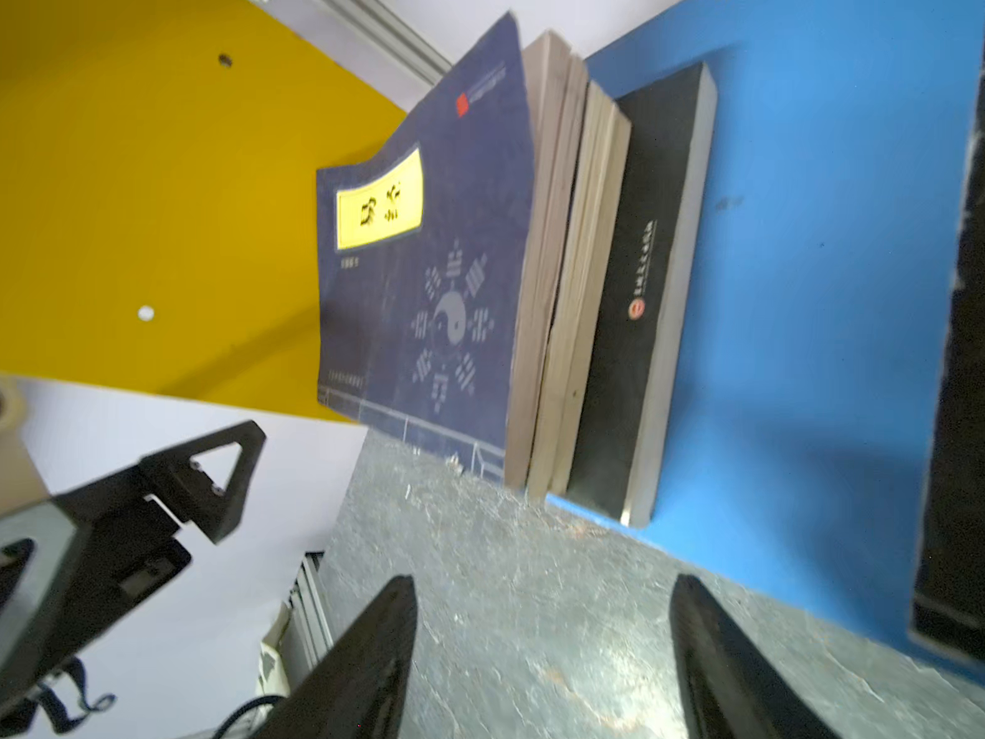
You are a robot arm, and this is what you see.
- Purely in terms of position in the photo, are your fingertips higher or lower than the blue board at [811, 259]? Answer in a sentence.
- In the photo, the fingertips appear lower than the blue board at [811, 259].
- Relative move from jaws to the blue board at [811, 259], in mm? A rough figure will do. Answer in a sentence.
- In the end effector's own frame, reaching the blue board at [811, 259] takes a move of 78 millimeters right, 58 millimeters up and 55 millimeters forward.
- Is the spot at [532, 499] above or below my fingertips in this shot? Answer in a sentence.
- In the shot, the spot at [532, 499] is above the fingertips.
